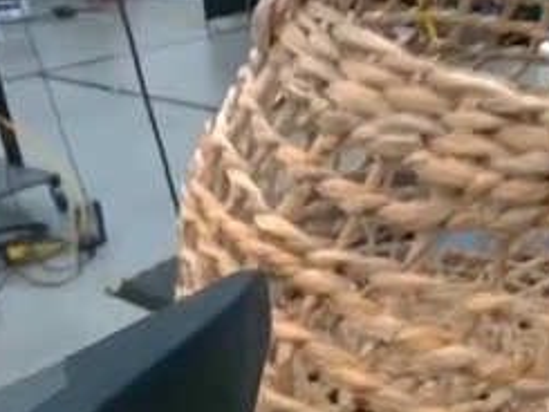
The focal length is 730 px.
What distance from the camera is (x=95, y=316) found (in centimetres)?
239.3

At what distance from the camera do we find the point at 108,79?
492.0 centimetres

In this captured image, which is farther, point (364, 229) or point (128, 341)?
point (364, 229)

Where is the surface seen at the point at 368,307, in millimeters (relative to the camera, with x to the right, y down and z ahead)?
(29, 31, 218)

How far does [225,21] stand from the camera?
585.7 centimetres

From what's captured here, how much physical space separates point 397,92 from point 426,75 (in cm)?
1.0

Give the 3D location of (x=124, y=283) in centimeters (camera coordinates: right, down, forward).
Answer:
(-46.1, 24.7, 251.4)

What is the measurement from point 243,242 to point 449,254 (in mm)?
75

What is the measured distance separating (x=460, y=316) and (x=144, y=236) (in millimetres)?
2750

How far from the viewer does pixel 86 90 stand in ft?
16.133

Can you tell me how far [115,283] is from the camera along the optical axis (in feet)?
8.440

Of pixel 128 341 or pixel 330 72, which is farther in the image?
pixel 330 72

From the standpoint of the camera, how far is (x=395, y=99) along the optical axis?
0.681 ft

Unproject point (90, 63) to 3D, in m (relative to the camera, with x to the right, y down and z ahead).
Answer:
(-1.129, -0.915, 4.989)

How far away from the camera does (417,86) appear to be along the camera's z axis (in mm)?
203

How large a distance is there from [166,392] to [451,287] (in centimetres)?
13.5

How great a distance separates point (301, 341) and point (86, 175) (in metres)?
3.445

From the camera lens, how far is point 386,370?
0.708 feet

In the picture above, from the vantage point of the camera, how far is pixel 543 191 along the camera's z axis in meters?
0.180
